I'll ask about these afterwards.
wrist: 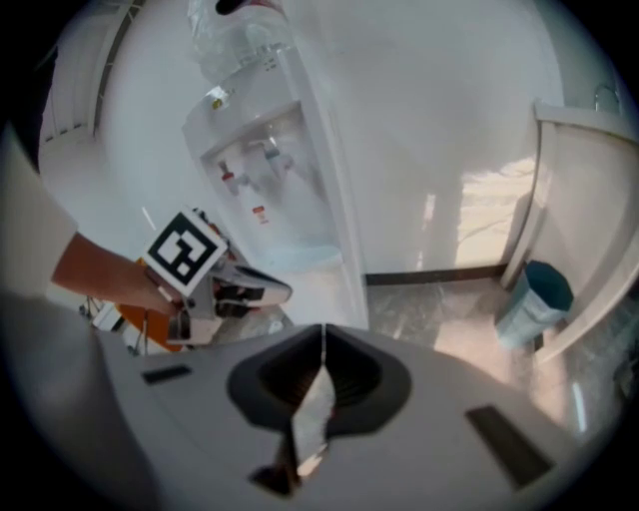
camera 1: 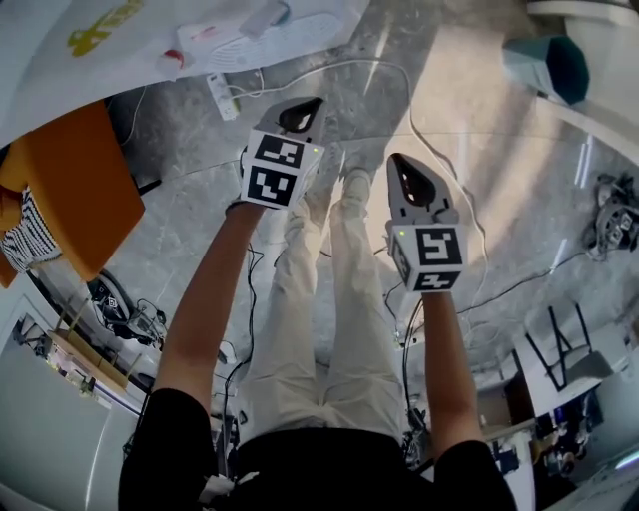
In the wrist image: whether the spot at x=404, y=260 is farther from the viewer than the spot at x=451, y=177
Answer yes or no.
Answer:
yes
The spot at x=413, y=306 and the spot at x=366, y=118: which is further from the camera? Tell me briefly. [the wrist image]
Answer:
The spot at x=413, y=306 is the more distant one.
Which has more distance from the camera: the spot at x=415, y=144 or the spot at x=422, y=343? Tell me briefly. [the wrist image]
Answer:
The spot at x=422, y=343 is further away.
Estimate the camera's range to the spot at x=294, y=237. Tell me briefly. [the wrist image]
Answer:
It's 36.1 centimeters away.
